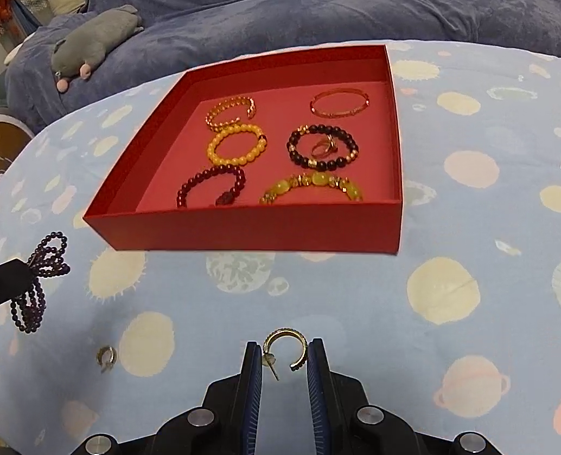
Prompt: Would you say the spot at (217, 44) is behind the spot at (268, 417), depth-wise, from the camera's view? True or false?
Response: True

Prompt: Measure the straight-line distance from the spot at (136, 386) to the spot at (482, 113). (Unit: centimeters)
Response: They're about 38.5 centimetres apart.

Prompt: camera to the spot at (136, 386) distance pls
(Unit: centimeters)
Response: Its depth is about 19.2 centimetres.

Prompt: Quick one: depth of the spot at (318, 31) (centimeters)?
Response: Its depth is about 78.7 centimetres.

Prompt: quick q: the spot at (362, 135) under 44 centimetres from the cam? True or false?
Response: True

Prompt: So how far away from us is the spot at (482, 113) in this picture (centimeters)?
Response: Approximately 28.2 centimetres.

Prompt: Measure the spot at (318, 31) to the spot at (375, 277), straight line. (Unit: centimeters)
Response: It comes to 81.1 centimetres.

